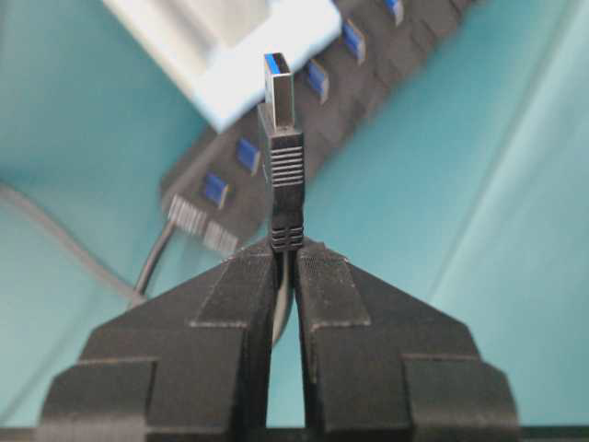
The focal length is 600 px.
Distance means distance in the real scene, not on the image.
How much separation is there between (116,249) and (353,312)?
0.206 metres

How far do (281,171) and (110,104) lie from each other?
0.129 metres

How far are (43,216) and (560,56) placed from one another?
23.9 centimetres

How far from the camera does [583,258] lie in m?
0.346

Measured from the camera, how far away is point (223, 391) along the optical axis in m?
0.071

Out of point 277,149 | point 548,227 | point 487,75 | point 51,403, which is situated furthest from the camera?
point 548,227

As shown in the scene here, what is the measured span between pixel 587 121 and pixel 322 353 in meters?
0.261

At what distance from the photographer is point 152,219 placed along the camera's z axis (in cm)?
27.2

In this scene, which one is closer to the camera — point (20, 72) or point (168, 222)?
point (20, 72)

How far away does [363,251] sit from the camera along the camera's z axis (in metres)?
0.305

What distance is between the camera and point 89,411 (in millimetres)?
68

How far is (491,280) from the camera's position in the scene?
34.0cm

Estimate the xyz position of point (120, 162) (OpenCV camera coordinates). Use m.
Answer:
(-0.072, -0.028, 0.253)

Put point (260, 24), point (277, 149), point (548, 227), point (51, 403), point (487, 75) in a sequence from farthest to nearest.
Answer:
point (548, 227) → point (487, 75) → point (260, 24) → point (277, 149) → point (51, 403)

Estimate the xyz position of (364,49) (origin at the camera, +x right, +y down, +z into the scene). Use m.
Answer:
(0.028, -0.069, 0.228)

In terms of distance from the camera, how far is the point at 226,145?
227 millimetres

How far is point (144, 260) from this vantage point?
0.283 m

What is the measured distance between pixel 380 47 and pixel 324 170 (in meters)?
0.064

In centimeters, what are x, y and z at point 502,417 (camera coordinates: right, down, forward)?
(2.4, 2.2, 6.9)

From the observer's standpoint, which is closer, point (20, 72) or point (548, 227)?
point (20, 72)

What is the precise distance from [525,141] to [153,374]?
10.26 inches

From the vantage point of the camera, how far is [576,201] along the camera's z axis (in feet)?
1.047

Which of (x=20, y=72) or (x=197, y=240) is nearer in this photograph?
(x=20, y=72)
